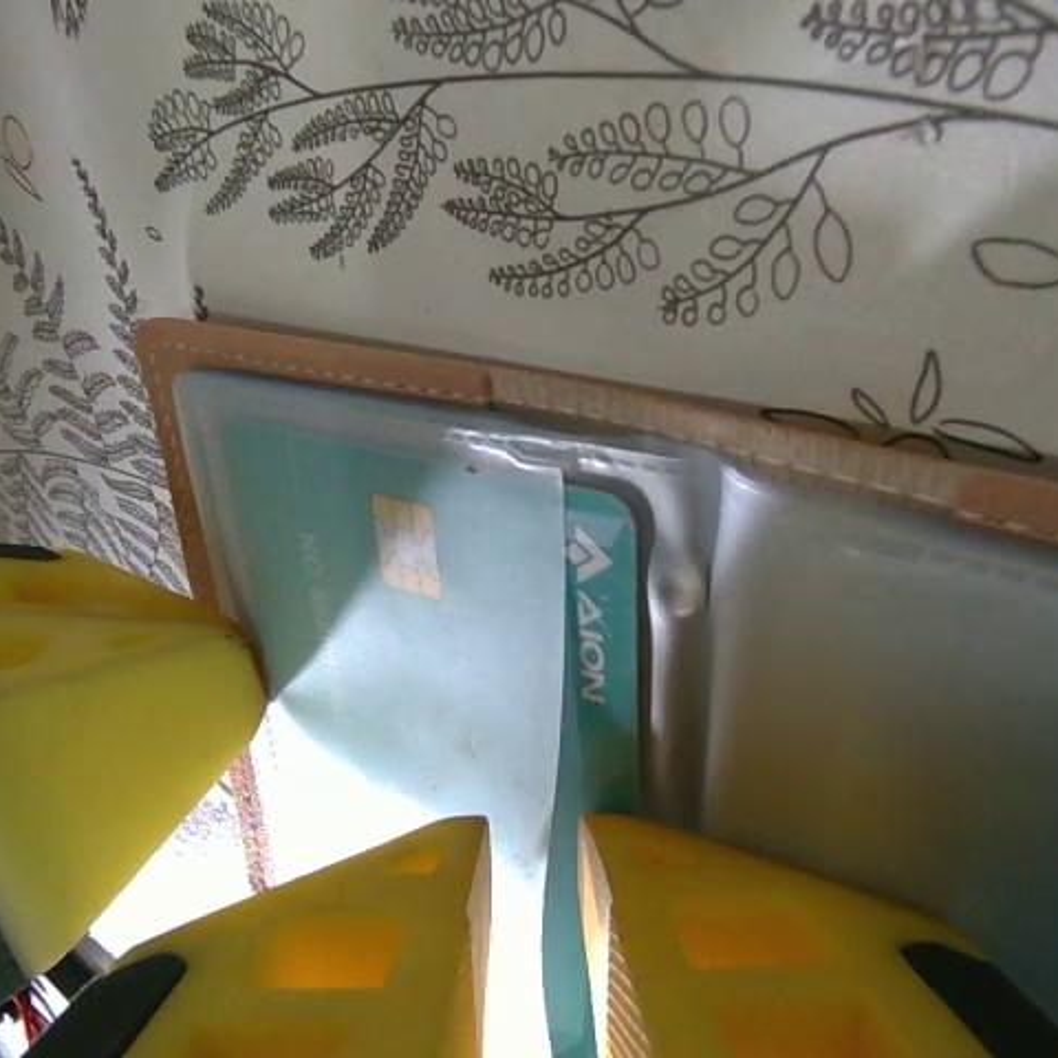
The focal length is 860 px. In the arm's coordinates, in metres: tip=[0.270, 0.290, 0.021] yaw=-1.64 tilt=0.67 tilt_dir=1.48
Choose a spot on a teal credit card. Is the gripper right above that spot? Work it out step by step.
Teal credit card: pixel (600, 770)
Spot straight below the gripper: (571, 827)
Error right in the image ≈ 0.004 m
Error up in the image ≈ 0.010 m
Image right, in the arm's axes = (cos(yaw), sin(yaw)) = (cos(-1.64), sin(-1.64)) = (-0.069, -0.998)
Image up, in the arm's axes = (-sin(yaw), cos(yaw)) = (0.998, -0.069)
Move = error right · image right + error up · image up = 0.004 · (-0.069, -0.998) + 0.010 · (0.998, -0.069) = (0.010, -0.005) m
New position = tip + move = (0.270, 0.290) + (0.010, -0.005) = (0.280, 0.285) m
Length of the move = √(0.010² + (-0.005)²) = 0.011 m
Lined up (within 0.02 m)? 0.011 < 0.02, so yes
